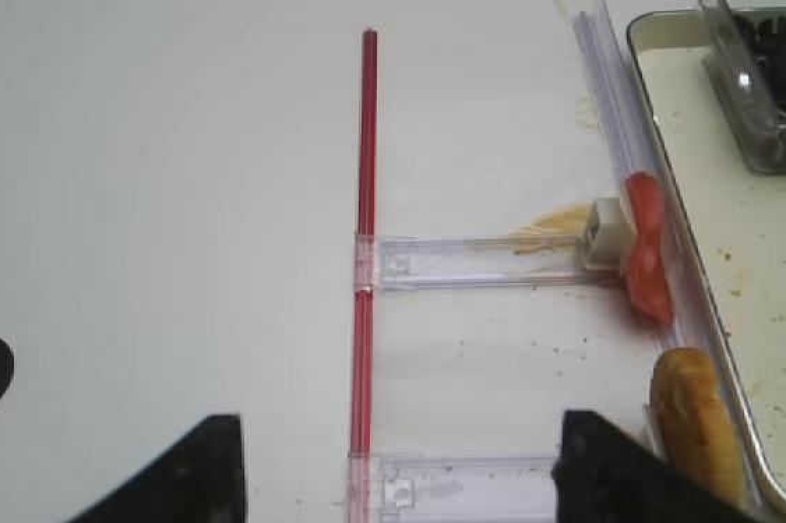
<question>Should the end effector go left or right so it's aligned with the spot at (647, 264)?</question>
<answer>It's right for the spot at (647, 264).</answer>
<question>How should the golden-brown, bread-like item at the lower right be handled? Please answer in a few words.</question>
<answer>Grip gently to avoid crushing it.</answer>
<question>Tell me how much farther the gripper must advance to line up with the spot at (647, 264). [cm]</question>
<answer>Approx. 22.8 cm.</answer>
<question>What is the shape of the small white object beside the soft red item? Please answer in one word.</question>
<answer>Cube</answer>
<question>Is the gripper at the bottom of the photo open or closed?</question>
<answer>The gripper is open.</answer>
